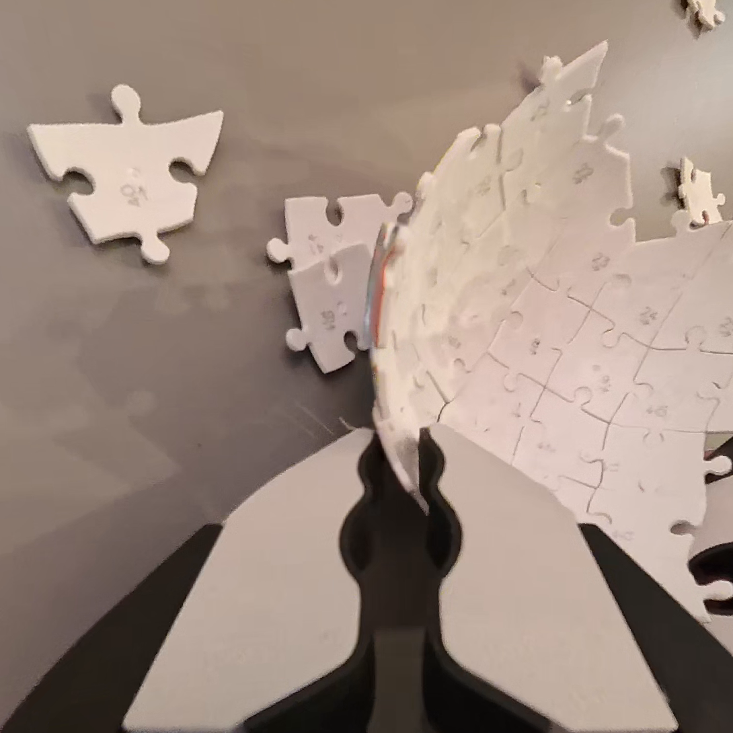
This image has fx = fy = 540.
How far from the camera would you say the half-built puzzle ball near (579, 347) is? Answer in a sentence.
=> Relative to the camera, the half-built puzzle ball near (579, 347) sits at a depth of 164 mm.
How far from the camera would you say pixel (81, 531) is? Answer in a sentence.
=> Relative to the camera, pixel (81, 531) sits at a depth of 114 mm.
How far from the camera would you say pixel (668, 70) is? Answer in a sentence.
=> Relative to the camera, pixel (668, 70) sits at a depth of 266 mm.
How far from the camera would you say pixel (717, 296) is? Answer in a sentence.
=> Relative to the camera, pixel (717, 296) sits at a depth of 155 mm.
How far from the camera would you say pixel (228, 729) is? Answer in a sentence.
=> Relative to the camera, pixel (228, 729) sits at a depth of 56 mm.
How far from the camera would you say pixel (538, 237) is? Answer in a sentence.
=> Relative to the camera, pixel (538, 237) sits at a depth of 158 mm.
